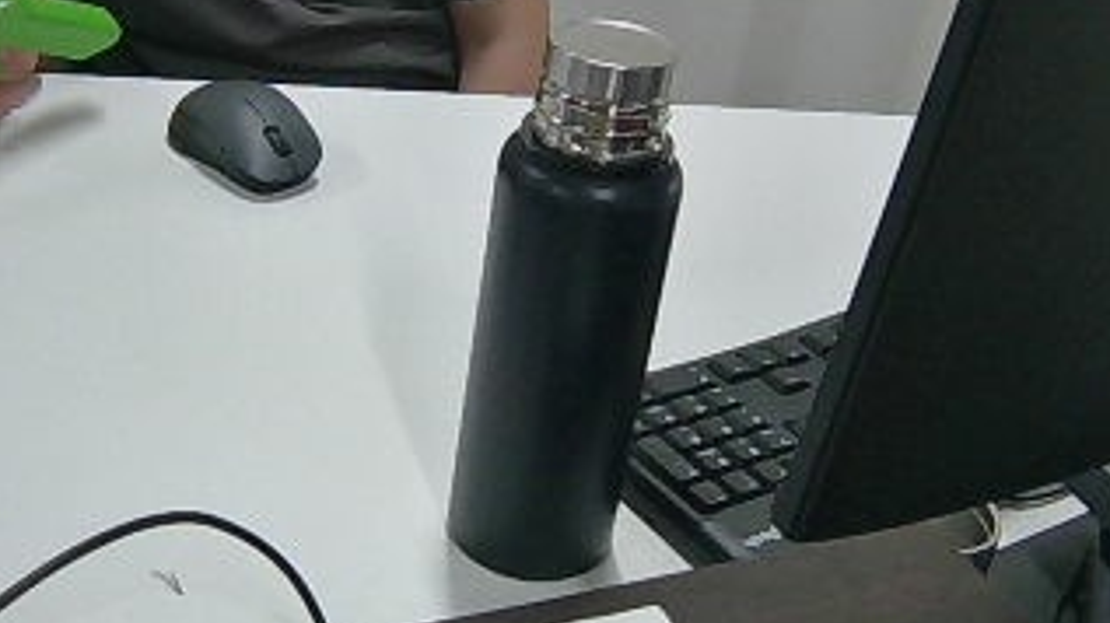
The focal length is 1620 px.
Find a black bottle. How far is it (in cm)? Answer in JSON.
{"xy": [583, 180], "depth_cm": 58.3}
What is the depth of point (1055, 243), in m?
0.461
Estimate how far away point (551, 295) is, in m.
0.599
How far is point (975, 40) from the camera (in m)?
0.396
